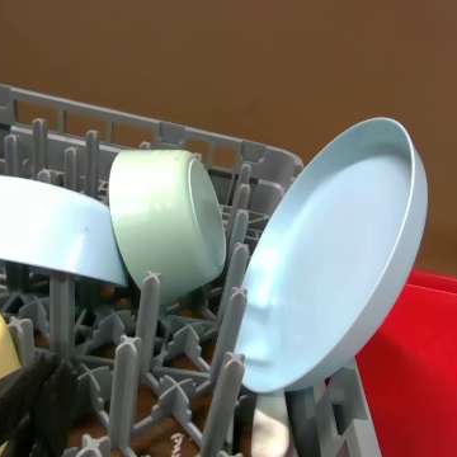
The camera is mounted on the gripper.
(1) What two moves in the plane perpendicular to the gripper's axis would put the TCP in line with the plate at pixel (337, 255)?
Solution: Right 1.7 in, down 2.7 in.
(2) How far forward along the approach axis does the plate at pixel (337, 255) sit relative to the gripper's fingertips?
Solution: About 6.9 in.
